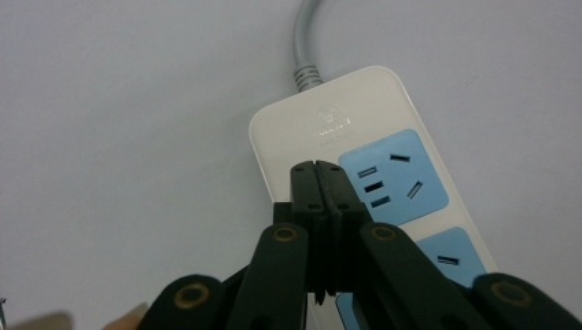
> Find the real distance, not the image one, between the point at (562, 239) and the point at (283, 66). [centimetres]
Close to 16.0 centimetres.
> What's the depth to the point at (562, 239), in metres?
Maybe 0.136 metres.
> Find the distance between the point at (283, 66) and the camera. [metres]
It's about 0.168 metres away.
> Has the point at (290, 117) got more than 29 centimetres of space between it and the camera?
No
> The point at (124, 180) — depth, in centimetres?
I'd estimate 16.5 centimetres.
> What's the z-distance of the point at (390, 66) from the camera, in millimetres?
Depth: 162 millimetres.
